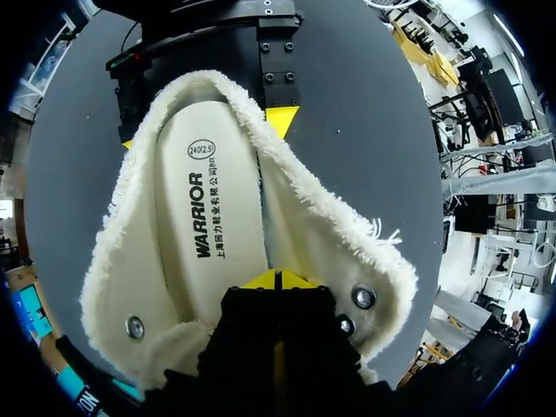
the spot at (380, 130) depth value - 5.8 in.
camera range to the white insole at (208, 217) - 3.6 in.
the spot at (410, 100) z distance from camera - 6.2 in.
estimated 3D distance, the white insole at (208, 217) to the spot at (176, 116) - 2.4 in.
distance from camera to the spot at (176, 116) - 3.3 in.
lens-to-spot at (232, 231) distance - 3.7 in.
the spot at (154, 195) range from camera - 3.2 in.
range to the spot at (298, 266) - 3.8 in.
